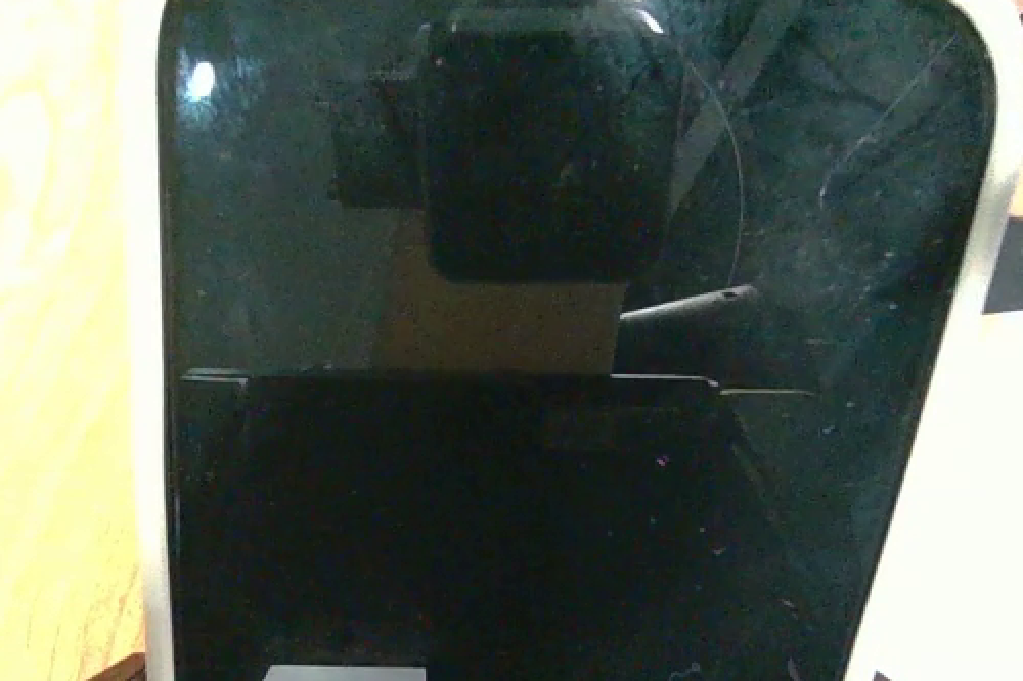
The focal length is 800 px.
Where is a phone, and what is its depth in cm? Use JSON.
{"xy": [569, 254], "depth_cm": 6.9}
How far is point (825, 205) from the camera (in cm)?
6.7
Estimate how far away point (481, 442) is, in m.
0.07
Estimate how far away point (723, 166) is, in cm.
6.7
